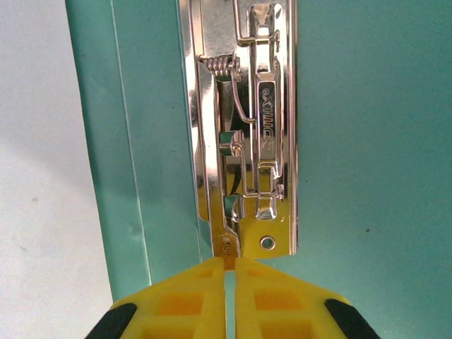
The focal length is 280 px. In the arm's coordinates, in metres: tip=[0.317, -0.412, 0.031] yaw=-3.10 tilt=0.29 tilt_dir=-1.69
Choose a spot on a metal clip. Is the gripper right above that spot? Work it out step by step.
Metal clip: pixel (241, 77)
Spot straight below the gripper: (229, 260)
Error right in the picture ≈ 0.005 m
Error up in the picture ≈ 0.064 m
Picture right, in the arm's axes = (cos(yaw), sin(yaw)) = (cos(-3.10), sin(-3.10)) = (-0.999, -0.042)
Picture up, in the arm's axes = (-sin(yaw), cos(yaw)) = (0.042, -0.999)
Move = error right × picture right + error up × picture up = 0.005 × (-0.999, -0.042) + 0.064 × (0.042, -0.999) = (-0.002, -0.064) m
New position = tip + move = (0.317, -0.412) + (-0.002, -0.064) = (0.315, -0.476) m
Distance to move = √((-0.002)² + (-0.064)²) = 0.064 m
Lined up (within 0.02 m)? 0.064 ≥ 0.02, so no
